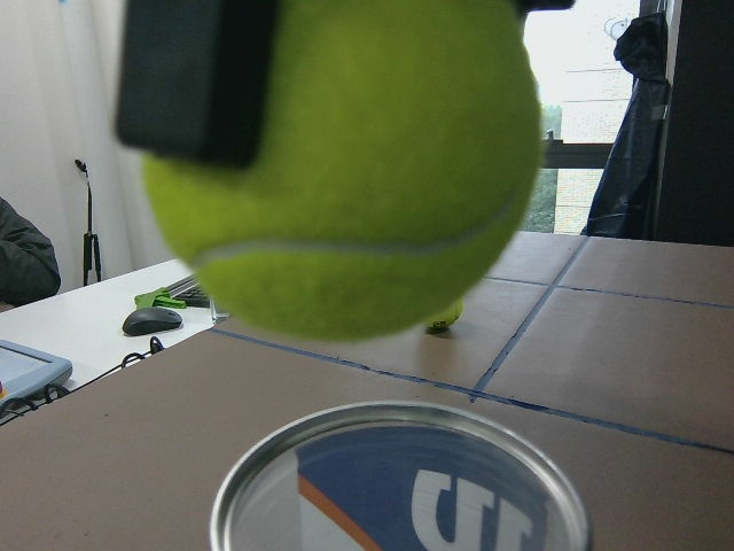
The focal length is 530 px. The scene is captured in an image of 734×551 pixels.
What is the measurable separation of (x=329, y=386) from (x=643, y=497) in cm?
32.1

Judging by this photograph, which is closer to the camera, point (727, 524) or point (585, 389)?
point (727, 524)

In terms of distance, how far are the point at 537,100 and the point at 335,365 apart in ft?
1.724

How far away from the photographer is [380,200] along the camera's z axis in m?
0.141

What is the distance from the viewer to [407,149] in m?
0.136

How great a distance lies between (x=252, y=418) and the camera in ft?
1.766

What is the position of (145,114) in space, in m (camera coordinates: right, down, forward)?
(-0.057, -0.042, 0.137)

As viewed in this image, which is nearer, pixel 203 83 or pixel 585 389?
pixel 203 83

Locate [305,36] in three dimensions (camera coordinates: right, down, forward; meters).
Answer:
(-0.015, -0.059, 0.130)

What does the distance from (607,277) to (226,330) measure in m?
0.658

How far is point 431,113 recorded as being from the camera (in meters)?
0.134

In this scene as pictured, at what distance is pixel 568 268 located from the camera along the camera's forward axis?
3.319ft

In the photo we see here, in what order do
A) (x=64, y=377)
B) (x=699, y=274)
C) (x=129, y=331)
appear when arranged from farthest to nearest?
(x=129, y=331), (x=699, y=274), (x=64, y=377)

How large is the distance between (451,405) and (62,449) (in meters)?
0.375

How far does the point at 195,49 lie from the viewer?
0.126 meters

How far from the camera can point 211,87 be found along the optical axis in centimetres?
12.8

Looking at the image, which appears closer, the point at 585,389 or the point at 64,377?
the point at 585,389

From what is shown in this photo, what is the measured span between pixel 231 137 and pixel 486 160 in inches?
2.65

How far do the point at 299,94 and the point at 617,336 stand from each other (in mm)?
671

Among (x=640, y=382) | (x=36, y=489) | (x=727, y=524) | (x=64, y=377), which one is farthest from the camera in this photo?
(x=64, y=377)

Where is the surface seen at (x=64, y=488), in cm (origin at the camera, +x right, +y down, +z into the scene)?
(-25.2, 17.5, 44.3)

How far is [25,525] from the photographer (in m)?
0.404

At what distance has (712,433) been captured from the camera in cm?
48.4
